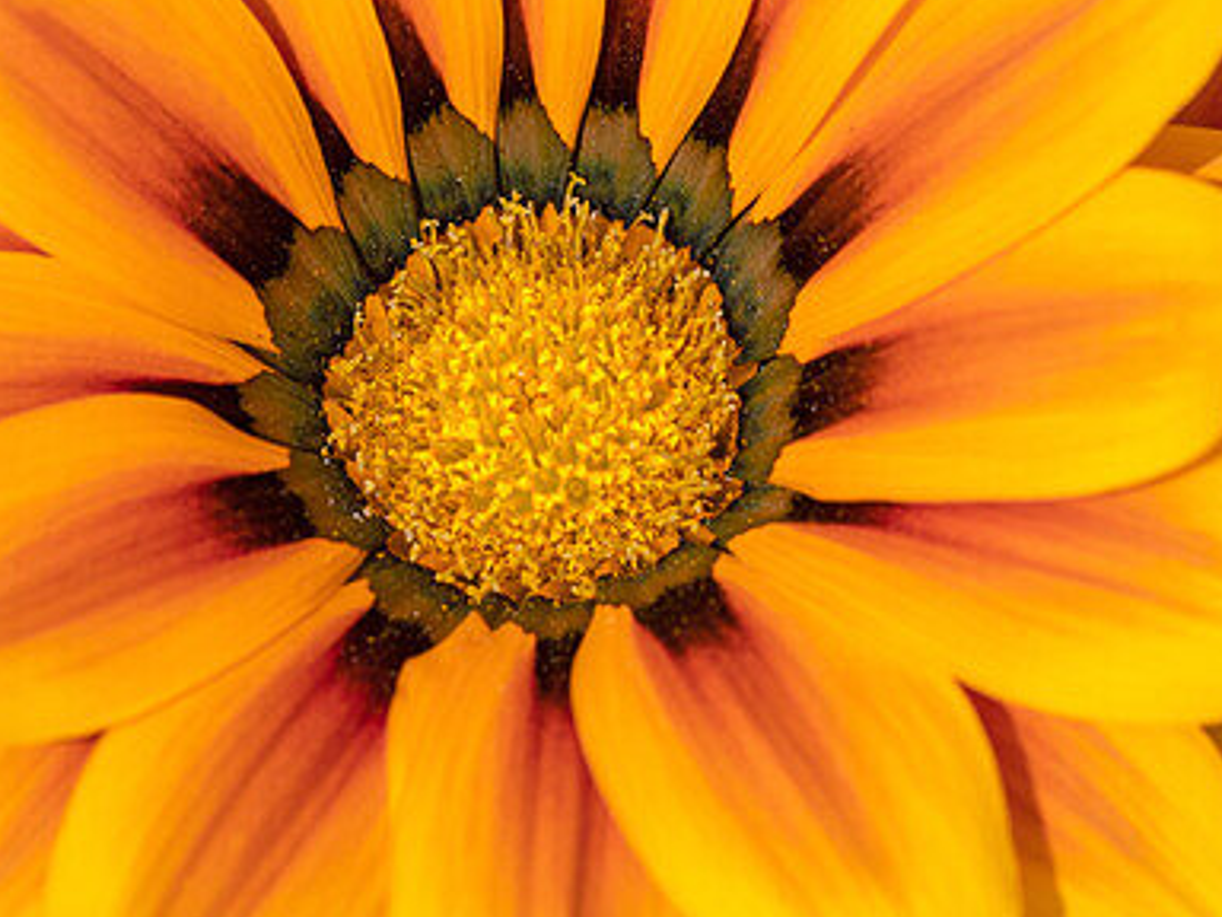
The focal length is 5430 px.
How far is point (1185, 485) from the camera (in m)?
0.219
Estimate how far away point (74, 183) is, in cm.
22.8
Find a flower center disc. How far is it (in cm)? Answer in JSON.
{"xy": [542, 399], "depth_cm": 24.2}
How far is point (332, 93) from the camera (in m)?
0.241
